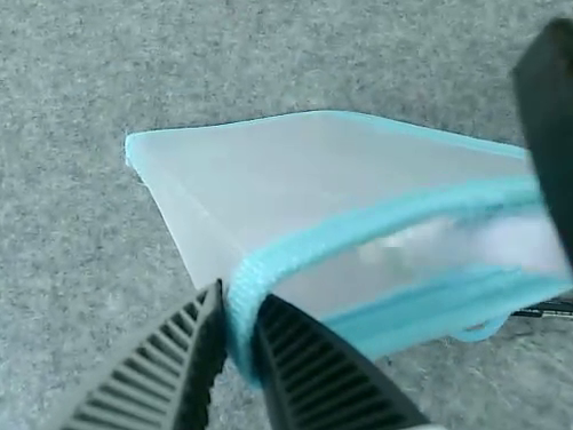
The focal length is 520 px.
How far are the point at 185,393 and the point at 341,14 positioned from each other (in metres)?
0.292

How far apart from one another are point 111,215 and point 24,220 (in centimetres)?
4.8

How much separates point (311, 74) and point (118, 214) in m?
0.142

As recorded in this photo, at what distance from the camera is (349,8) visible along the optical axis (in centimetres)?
33.1

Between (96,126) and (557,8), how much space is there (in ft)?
0.960

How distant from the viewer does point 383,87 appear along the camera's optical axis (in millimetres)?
318

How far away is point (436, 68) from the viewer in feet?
1.054

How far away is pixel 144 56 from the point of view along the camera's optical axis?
1.047 feet

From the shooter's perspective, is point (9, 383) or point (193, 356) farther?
point (9, 383)

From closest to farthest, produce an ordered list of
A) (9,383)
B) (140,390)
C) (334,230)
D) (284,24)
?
(140,390)
(334,230)
(9,383)
(284,24)

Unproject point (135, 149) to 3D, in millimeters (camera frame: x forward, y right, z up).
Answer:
(283, -82, 36)

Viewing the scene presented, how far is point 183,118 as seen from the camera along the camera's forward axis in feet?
1.017

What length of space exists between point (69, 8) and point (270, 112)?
0.142 m

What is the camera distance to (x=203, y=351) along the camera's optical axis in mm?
103

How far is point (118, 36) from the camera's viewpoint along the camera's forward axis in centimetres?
32.2

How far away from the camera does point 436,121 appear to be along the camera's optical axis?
1.024 ft

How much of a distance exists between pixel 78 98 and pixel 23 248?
0.094 meters

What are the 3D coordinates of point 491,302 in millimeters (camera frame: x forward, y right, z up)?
(142, 56, -24)

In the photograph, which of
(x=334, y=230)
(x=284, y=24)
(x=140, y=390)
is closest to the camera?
(x=140, y=390)

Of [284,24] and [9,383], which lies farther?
[284,24]

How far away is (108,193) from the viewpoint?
0.297 m

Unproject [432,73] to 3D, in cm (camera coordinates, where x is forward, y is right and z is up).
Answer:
(32.0, 8.9, 8.6)

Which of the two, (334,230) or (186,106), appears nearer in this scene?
(334,230)
